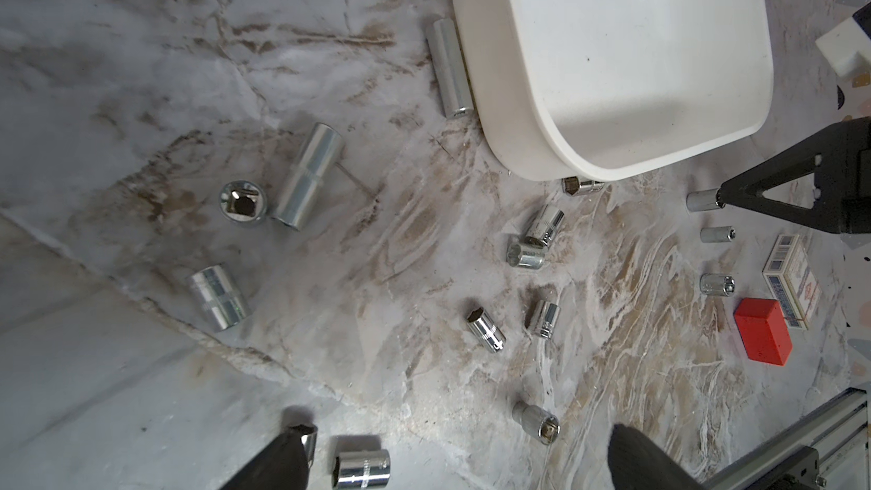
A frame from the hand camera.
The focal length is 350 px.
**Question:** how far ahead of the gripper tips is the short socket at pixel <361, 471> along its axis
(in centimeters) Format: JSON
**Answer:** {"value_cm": 4.4}

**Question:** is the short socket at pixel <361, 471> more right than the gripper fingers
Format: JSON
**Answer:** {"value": false}

